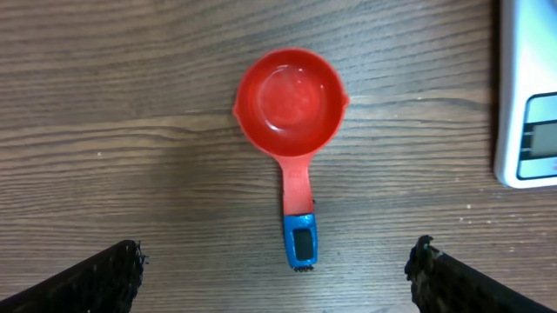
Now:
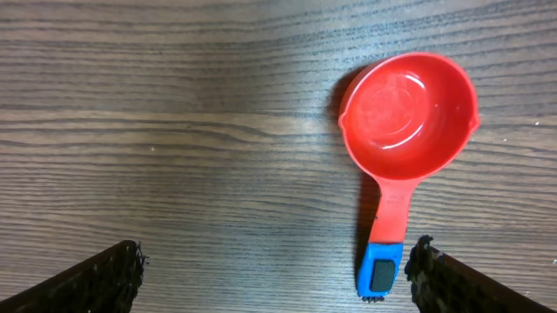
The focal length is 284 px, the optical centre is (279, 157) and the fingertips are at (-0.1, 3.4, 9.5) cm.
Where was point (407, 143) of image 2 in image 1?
[306, 125]
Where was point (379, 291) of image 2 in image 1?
[304, 260]
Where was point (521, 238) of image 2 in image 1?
[427, 201]
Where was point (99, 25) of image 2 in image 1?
[44, 56]
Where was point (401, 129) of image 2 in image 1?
[301, 114]
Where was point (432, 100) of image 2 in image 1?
[318, 87]
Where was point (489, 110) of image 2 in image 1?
[377, 91]
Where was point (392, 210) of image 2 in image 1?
[295, 184]
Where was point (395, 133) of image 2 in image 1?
[296, 118]
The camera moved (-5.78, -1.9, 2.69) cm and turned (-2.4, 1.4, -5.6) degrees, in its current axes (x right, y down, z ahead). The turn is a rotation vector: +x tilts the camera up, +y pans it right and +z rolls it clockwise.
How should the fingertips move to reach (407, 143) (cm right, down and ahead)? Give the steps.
In image 1: (306, 125)
Lens distortion: small
With the camera's turn undone = (306, 125) rotated by (2.4, -1.4, 5.6) degrees = (303, 115)
Parallax in x = 303 - 407 = -104 px
Pixels from centre = 303 - 279 = 24 px
Depth = (focal length * move right - pixels from centre * move ahead) / parallax = (284 * (-5.78) - 24 * 2.69) / (-104) = (-1641.52 - 64.56) / (-104) = -1706.08 / (-104) = 16.4 cm
Right of the camera = (x - centre x) * depth / focal length = (407 - 279) * 16.4 / 284 = 7.4 cm
Down from the camera = (y - centre y) * depth / focal length = (143 - 157) * 16.4 / 284 = -0.8 cm
From the fingertips = (right, down, depth) - fingertips = (7.4, -0.8, 16.4) - (-0.1, 3.4, 9.5) = (7.5, -4.2, 6.9) cm
Would the fingertips close on that exact spot? no
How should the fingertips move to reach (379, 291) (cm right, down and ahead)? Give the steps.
In image 1: (304, 260)
Lens distortion: small
With the camera's turn undone = (304, 260) rotated by (2.4, -1.4, 5.6) degrees = (287, 248)
Parallax in x = 287 - 379 = -92 px
Pixels from centre = 287 - 279 = 8 px
Depth = (focal length * move right - pixels from centre * move ahead) / parallax = (284 * (-5.78) - 8 * 2.69) / (-92) = (-1641.52 - 21.52) / (-92) = -1663.04 / (-92) = 18.1 cm
Right of the camera = (x - centre x) * depth / focal length = (379 - 279) * 18.1 / 284 = 6.4 cm
Down from the camera = (y - centre y) * depth / focal length = (291 - 157) * 18.1 / 284 = 8.5 cm
From the fingertips = (right, down, depth) - fingertips = (6.4, 8.5, 18.1) - (-0.1, 3.4, 9.5) = (6.5, 5.1, 8.6) cm
Would the fingertips close on that exact spot? no
